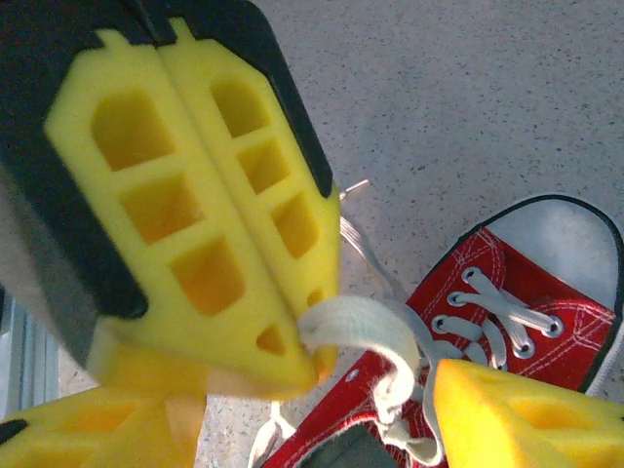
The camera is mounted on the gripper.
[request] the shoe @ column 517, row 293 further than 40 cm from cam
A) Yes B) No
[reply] B
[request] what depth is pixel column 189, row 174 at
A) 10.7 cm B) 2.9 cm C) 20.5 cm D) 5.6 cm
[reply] D
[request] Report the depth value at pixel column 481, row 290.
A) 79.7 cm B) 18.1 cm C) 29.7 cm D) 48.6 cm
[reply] B
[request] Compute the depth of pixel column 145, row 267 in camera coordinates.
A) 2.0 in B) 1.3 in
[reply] A
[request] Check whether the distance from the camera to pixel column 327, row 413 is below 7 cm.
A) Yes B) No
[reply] B
